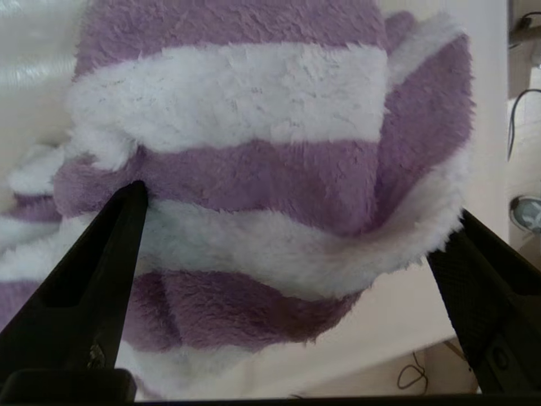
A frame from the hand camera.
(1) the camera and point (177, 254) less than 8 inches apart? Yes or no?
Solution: Yes
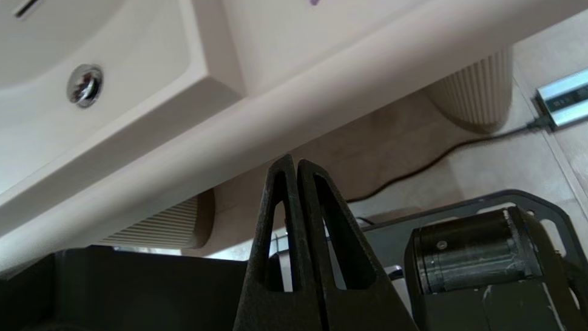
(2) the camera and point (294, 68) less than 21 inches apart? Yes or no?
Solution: Yes
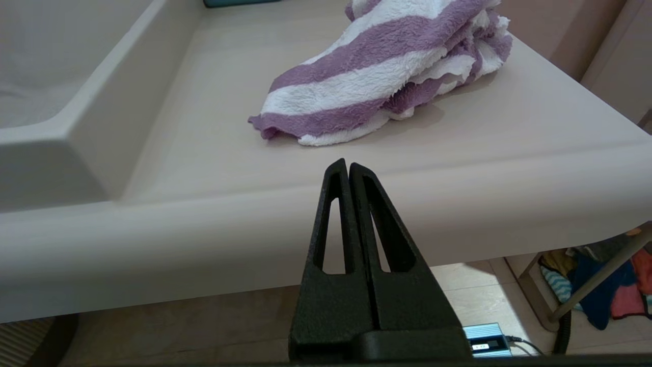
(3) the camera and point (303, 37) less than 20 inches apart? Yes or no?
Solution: Yes
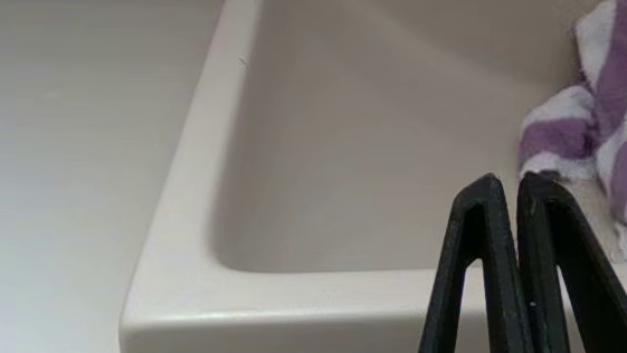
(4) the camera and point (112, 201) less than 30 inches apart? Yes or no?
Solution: Yes
